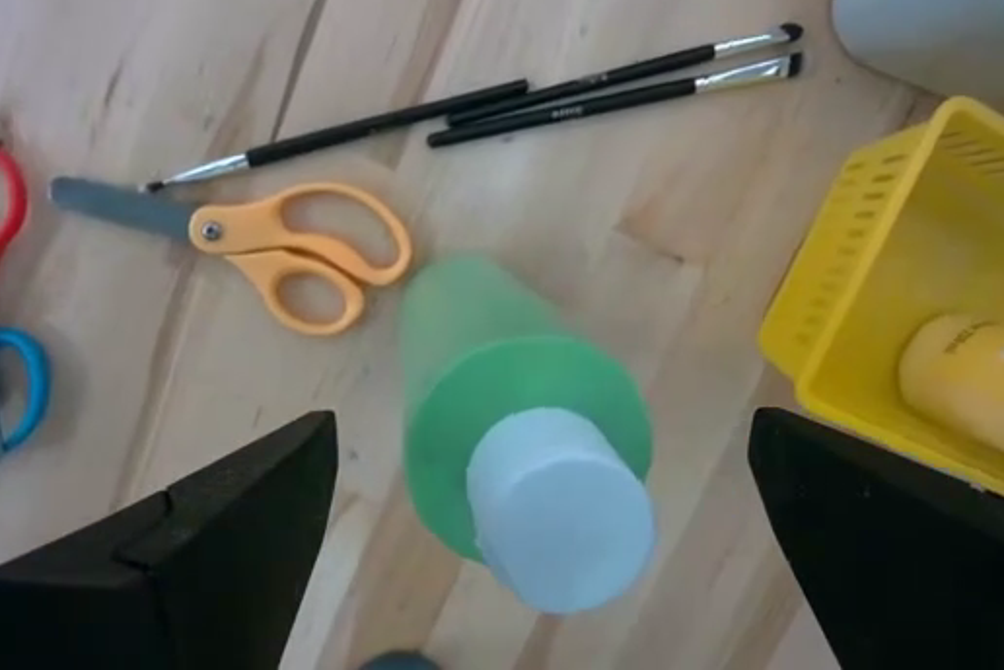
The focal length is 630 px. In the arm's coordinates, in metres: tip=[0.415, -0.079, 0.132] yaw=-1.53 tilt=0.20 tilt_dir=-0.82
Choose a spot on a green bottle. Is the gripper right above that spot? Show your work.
Green bottle: at (512, 446)
Spot straight below the gripper: (546, 435)
Gap right in the picture ≈ -0.008 m
Gap up in the picture ≈ 0.002 m
Picture right, in the arm's axes = (cos(yaw), sin(yaw)) = (cos(-1.53), sin(-1.53)) = (0.041, -0.999)
Picture up, in the arm's axes = (-sin(yaw), cos(yaw)) = (0.999, 0.041)
Move = gap right × picture right + gap up × picture up = -0.008 × (0.041, -0.999) + 0.002 × (0.999, 0.041) = (0.002, 0.008) m
New position = tip + move = (0.415, -0.079) + (0.002, 0.008) = (0.417, -0.071) m
Length of the move = √(0.002² + 0.008²) = 0.008 m
Lined up (within 0.02 m)? 0.008 < 0.02, so yes
